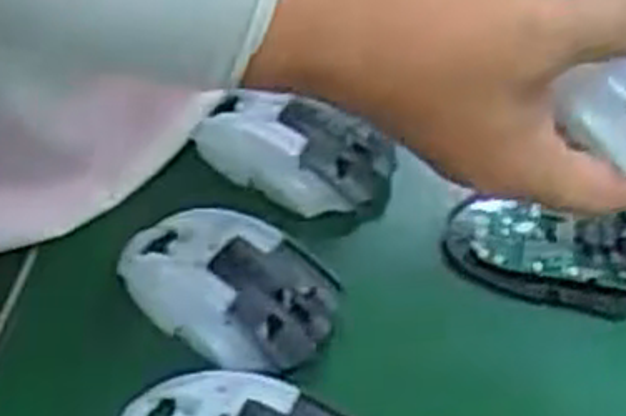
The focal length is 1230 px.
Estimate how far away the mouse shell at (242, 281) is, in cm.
60.2
